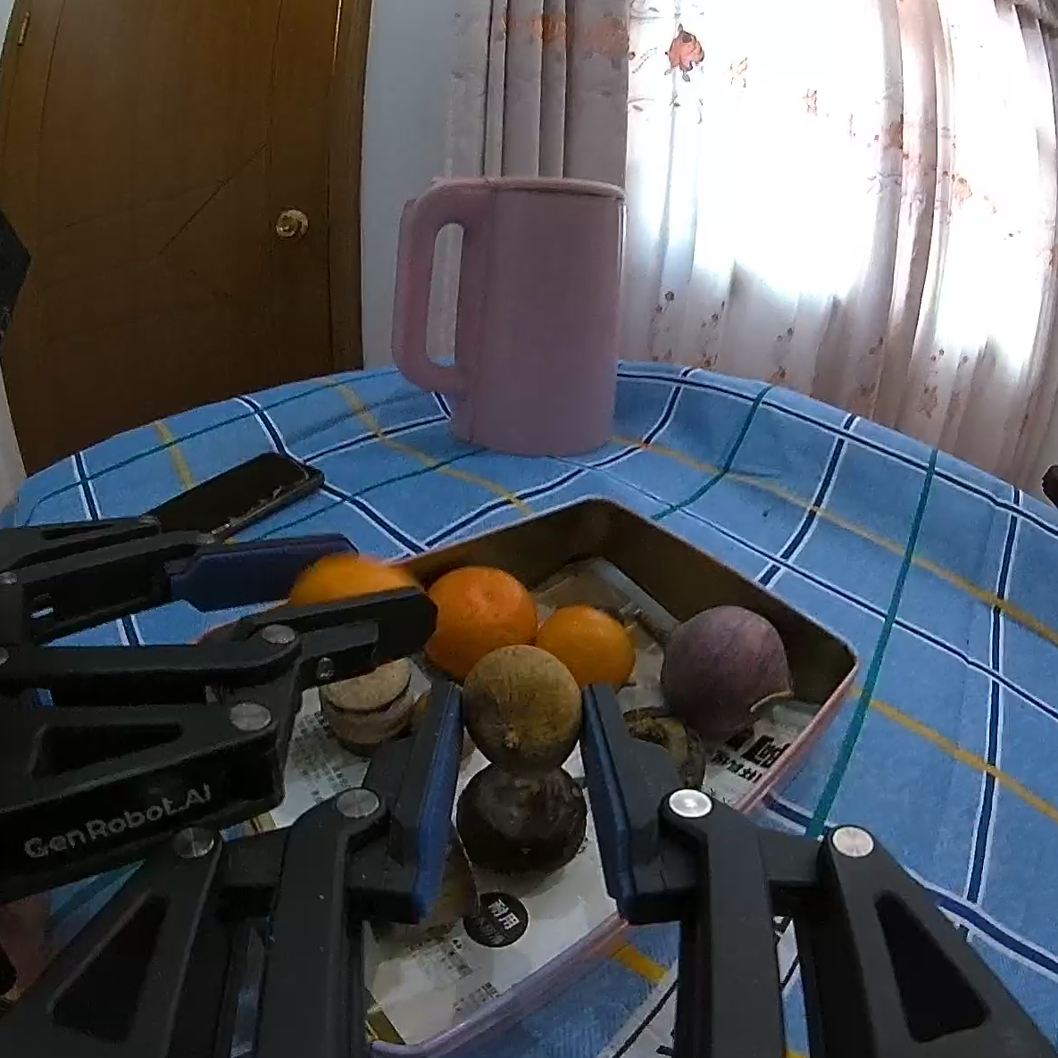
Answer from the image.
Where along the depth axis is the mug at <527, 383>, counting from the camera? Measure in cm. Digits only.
39.2

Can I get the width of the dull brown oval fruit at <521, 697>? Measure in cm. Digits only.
2.5

